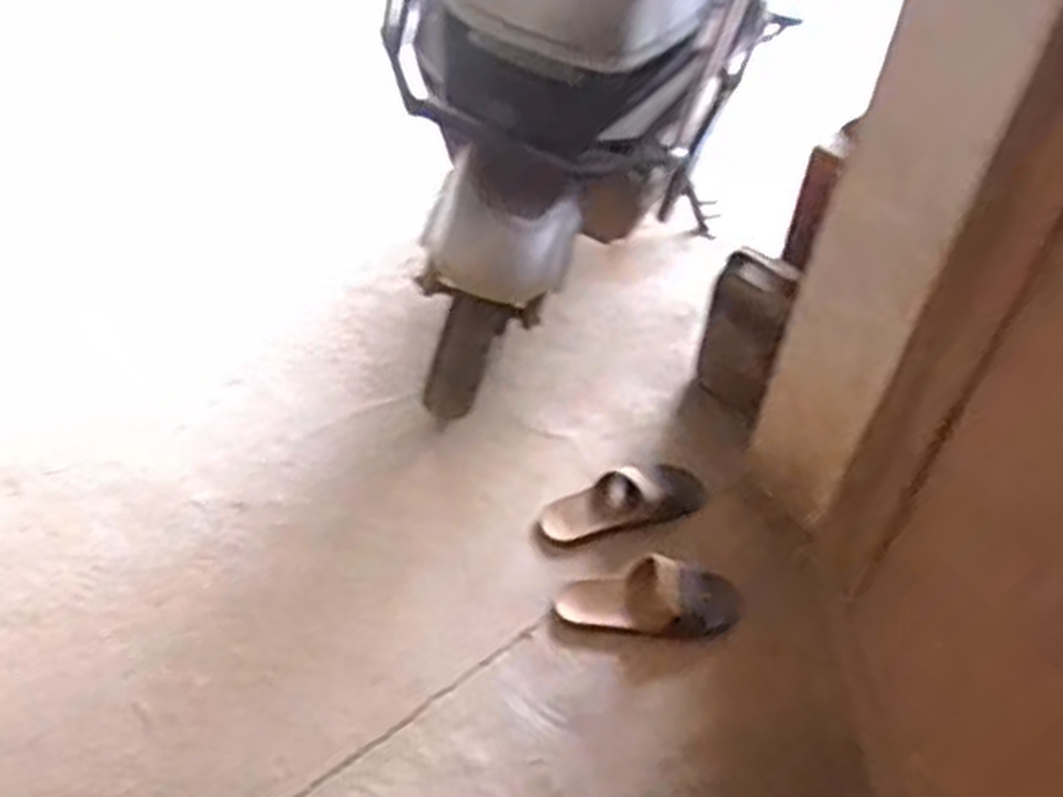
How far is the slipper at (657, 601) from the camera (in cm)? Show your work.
Edges: (554, 597), (738, 618)
True size parallel to the image plane ~ 26.7 cm
Size in pixels = sqrt((738 - 554)**2 + (618 - 597)**2) = 185 px
Focal length ~ 1050 px
Distance from the camera = focal length * true size / size in pixels = 1050 * 26.7 / 185 = 151.5 cm
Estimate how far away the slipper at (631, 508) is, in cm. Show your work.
Edges: (536, 520), (700, 481)
True size parallel to the image plane ~ 25.8 cm
Size in pixels = sqrt((700 - 536)**2 + (520 - 481)**2) = 169 px
Distance from the camera = focal length * true size / size in pixels = 1050 * 25.8 / 169 = 160.3 cm
